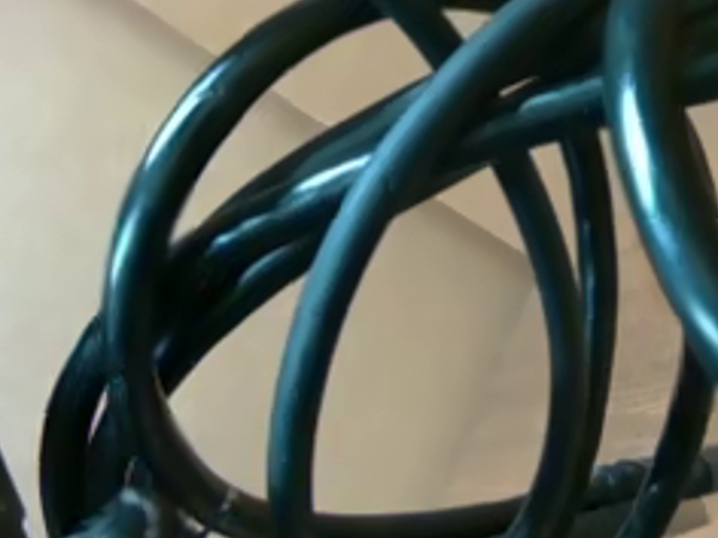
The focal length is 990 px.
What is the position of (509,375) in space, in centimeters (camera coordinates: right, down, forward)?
(15.7, 10.8, 101.7)

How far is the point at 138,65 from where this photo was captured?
3.368 ft

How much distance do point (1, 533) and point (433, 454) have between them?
35.50 inches

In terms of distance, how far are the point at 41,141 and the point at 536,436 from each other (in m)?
0.549

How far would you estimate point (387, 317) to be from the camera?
1.043 metres

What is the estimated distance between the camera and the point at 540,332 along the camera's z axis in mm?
996

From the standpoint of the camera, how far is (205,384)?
0.979m

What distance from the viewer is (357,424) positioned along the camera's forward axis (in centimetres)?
101.7

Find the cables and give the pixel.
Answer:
(640,92)

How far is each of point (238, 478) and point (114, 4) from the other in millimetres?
494

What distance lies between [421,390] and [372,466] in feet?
0.299

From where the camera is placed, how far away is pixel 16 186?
97.4cm

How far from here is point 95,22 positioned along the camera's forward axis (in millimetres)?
1027

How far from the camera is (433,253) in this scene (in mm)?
1065

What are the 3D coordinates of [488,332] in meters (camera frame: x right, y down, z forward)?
(0.142, 0.068, 1.071)
